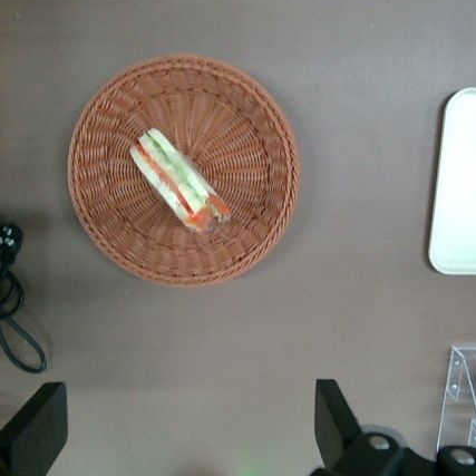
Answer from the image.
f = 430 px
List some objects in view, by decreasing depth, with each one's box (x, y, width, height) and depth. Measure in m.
- round brown wicker basket: [68, 55, 232, 231]; 0.577 m
- wrapped sandwich: [130, 128, 101, 104]; 0.492 m

